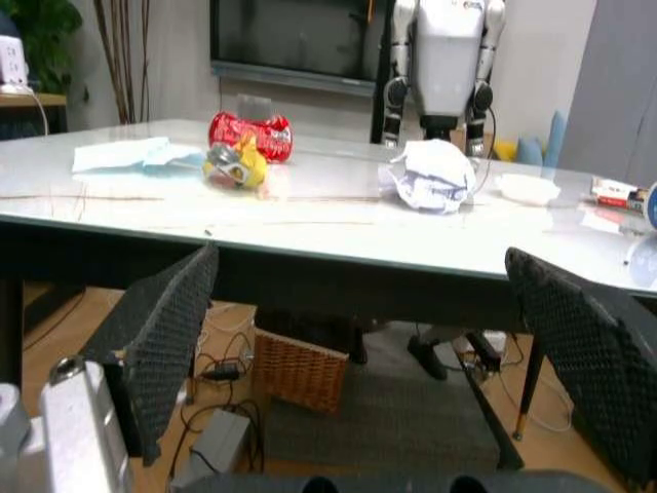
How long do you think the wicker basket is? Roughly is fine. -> 28 cm
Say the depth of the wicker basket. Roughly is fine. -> 106 cm
